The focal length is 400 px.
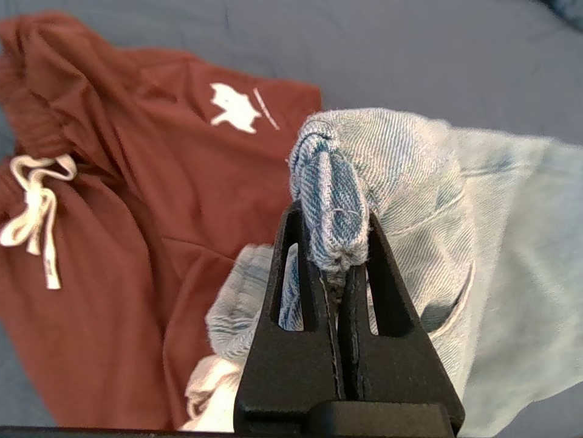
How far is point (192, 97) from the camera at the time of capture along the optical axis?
1.576ft

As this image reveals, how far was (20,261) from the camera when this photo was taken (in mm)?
357

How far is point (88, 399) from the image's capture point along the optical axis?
0.346 metres

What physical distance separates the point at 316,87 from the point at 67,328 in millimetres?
427

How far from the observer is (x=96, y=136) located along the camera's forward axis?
0.372 meters

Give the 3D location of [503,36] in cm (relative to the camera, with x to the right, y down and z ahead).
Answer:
(43.7, -37.4, 81.0)

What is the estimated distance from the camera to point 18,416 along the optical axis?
33.5 cm

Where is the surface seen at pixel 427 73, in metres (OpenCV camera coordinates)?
(0.239, -0.254, 0.691)

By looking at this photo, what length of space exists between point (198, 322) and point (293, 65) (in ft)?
1.313

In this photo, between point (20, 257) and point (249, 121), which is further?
point (249, 121)

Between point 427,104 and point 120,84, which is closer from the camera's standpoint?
point 120,84

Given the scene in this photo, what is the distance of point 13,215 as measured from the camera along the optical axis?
361 millimetres

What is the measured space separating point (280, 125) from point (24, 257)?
12.77 inches

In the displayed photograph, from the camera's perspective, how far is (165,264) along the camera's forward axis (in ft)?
1.311

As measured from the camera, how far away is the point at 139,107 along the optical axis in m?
0.440

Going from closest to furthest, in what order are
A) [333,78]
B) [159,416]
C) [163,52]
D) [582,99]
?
[159,416] < [163,52] < [333,78] < [582,99]

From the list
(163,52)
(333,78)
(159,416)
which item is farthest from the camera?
(333,78)

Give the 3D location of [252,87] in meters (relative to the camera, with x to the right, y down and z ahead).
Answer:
(-0.052, -0.176, 0.532)

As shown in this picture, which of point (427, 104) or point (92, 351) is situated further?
point (427, 104)

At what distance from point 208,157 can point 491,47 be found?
0.650m

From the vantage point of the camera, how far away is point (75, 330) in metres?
0.359

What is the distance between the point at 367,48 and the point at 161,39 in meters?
0.333

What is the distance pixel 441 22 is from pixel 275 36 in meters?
0.365
